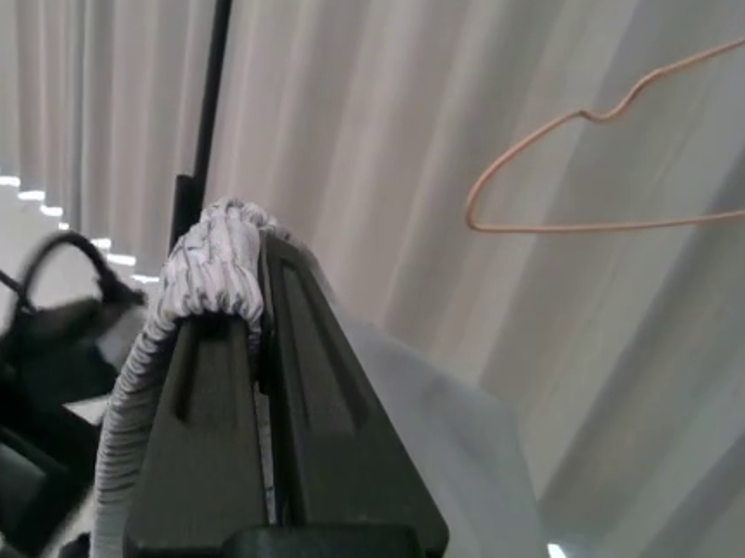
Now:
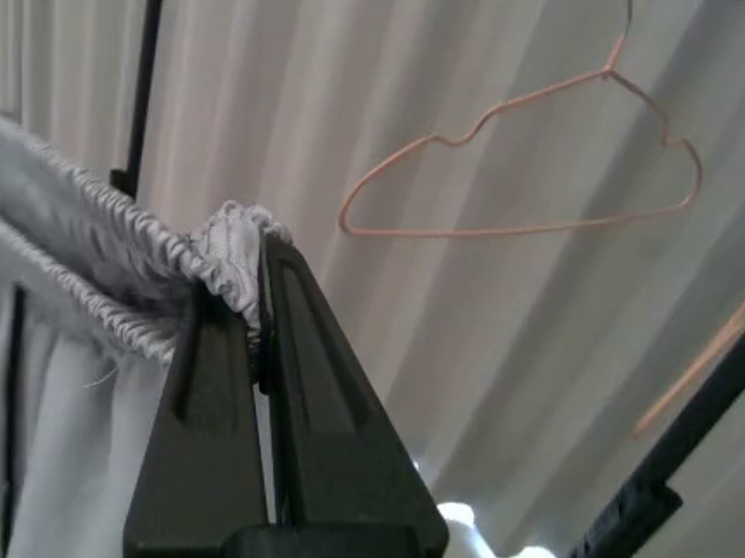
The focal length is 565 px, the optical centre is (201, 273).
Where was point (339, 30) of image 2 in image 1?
[411, 32]
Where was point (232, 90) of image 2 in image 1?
[296, 100]
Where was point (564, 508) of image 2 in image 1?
[681, 554]
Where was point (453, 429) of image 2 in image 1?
[544, 458]
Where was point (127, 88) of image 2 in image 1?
[187, 103]
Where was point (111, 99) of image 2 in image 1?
[171, 114]
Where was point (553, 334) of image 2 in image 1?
[663, 354]
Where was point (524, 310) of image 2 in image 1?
[627, 327]
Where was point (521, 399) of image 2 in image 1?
[624, 427]
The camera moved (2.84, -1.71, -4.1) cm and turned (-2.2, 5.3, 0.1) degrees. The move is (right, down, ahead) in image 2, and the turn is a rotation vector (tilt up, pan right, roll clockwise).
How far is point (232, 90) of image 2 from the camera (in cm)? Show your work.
Same point in image 1: (296, 100)
Lens distortion: small
Corrected for the turn = (296, 100) rotated by (2.2, -5.3, -0.1) degrees = (243, 78)
Shift in y = 78 - 90 = -12 px
Pixels from centre = 78 - 273 = -195 px
Depth = (focal length * move down - pixels from centre * move ahead) / shift = (565 * (-1.71) - (-195) * (-4.1)) / (-12) = (-966.15 - 799.5) / (-12) = -1765.65 / (-12) = 147.1 cm
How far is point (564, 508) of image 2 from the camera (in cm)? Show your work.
Same point in image 1: (681, 554)
Lens distortion: small
Corrected for the turn = (681, 554) rotated by (2.2, -5.3, -0.1) degrees = (591, 509)
Shift in x = 591 - 564 = 27 px
Pixels from centre = 591 - 201 = 390 px
Depth = (focal length * move right - pixels from centre * move ahead) / shift = (565 * 2.84 - 390 * (-4.1)) / 27 = (1604.6 - (-1599)) / 27 = 3203.6 / 27 = 118.7 cm
